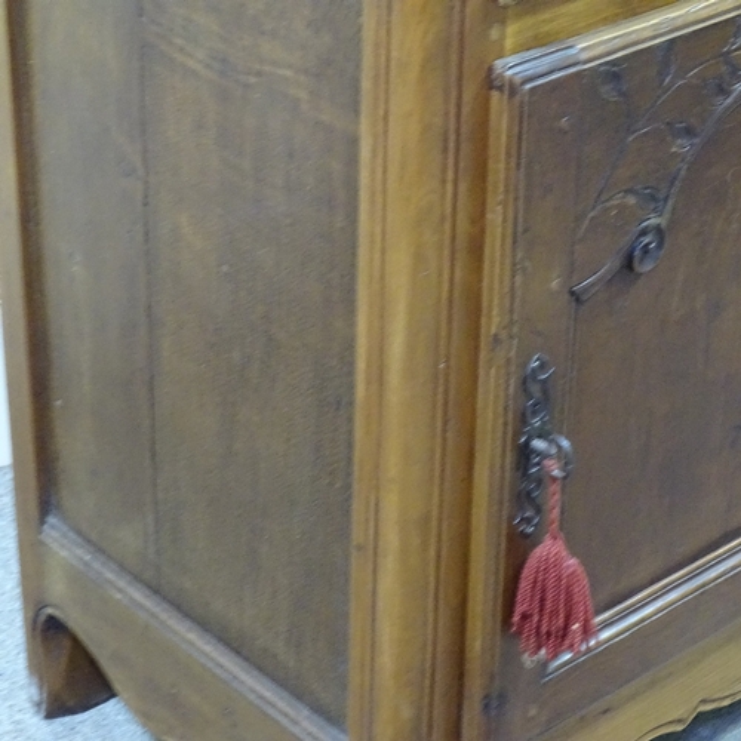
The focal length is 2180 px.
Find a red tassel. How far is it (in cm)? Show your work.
Position in the image: (553, 592)
Endpoints: (552, 458), (553, 658)
Size in pixels = sqrt((553 - 552)^2 + (658 - 458)^2) = 200 px
Real size ≈ 12.5 cm
Distance from the camera = focal length * real size / size in pixels = 2180 * 12.5 / 200 = 136.2 cm
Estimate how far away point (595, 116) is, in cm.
128.1
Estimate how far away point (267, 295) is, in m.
1.371
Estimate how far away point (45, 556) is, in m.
1.676
